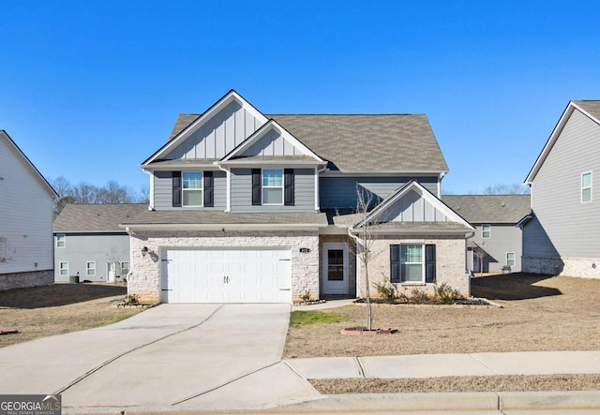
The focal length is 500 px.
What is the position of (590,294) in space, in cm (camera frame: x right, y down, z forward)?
(1185, 356, 2023)

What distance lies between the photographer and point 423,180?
73.4 ft

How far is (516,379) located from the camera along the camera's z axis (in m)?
7.61

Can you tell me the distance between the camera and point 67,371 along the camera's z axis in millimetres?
8695

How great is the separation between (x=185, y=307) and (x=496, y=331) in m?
10.9

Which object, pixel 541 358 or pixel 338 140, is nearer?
pixel 541 358

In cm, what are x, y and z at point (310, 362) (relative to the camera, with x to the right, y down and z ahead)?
(20, 281, 901)

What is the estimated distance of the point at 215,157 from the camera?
70.0ft

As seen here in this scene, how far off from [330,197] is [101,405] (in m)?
16.3

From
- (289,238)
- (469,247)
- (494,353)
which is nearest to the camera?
(494,353)

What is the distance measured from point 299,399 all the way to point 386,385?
139 cm

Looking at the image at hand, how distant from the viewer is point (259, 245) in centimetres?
1922

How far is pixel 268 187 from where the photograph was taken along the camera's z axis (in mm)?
20578

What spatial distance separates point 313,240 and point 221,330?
6701 mm

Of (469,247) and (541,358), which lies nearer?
(541,358)

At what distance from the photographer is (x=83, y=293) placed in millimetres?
24078

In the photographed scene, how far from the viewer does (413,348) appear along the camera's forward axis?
10008 millimetres

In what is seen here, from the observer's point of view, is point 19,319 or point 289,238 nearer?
point 19,319

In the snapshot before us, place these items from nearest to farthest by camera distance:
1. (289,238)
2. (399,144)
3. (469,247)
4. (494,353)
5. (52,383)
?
(52,383)
(494,353)
(289,238)
(399,144)
(469,247)

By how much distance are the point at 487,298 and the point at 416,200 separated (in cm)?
512

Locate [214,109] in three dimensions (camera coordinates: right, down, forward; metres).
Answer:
(-3.68, -4.23, 21.27)

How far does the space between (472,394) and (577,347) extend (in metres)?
4.44

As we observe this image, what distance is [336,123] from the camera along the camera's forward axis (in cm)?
2622
